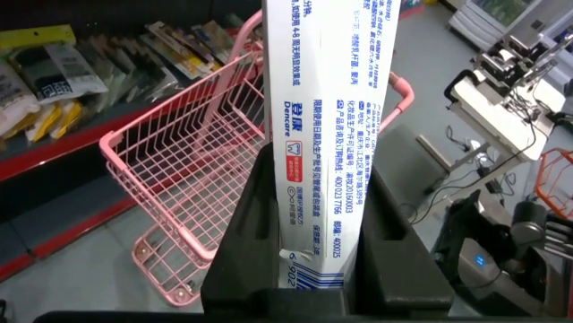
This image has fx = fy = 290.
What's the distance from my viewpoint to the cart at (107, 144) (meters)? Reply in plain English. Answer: From where the picture was taken, the cart at (107, 144) is about 0.545 m away.
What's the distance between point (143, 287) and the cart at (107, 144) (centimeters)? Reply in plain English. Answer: Measured point to point, point (143, 287) and the cart at (107, 144) are 77.5 cm apart.
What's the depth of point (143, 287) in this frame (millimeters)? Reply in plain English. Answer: The camera sees point (143, 287) at a depth of 1105 mm.
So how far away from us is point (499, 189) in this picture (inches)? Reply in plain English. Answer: Point (499, 189) sits 79.4 in from the camera.
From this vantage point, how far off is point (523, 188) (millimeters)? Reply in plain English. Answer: Relative to the camera, point (523, 188) sits at a depth of 2162 mm.
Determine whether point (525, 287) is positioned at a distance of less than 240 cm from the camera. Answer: Yes
